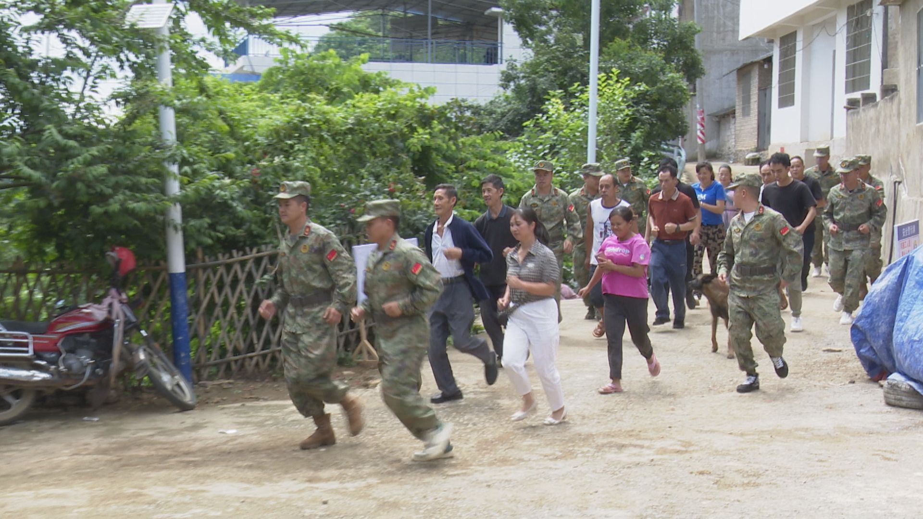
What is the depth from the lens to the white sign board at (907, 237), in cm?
816.4
